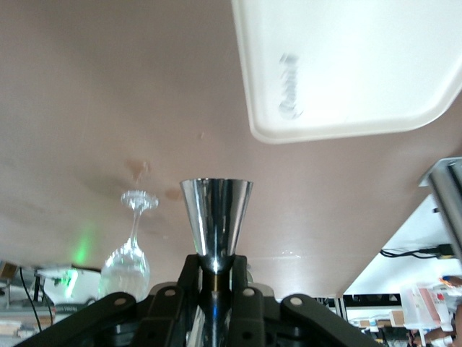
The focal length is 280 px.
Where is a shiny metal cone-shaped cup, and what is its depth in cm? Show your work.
Pixel: (215, 202)
Edge pixels: (216, 178), (216, 274)
Size in pixels = 274 - 178 = 96 px
Actual size: about 4.8 cm
Depth = focal length * actual size / size in pixels = 280 * 4.8 / 96 = 14.0 cm
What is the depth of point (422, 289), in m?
1.248
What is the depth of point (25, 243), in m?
0.754
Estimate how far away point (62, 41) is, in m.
0.259
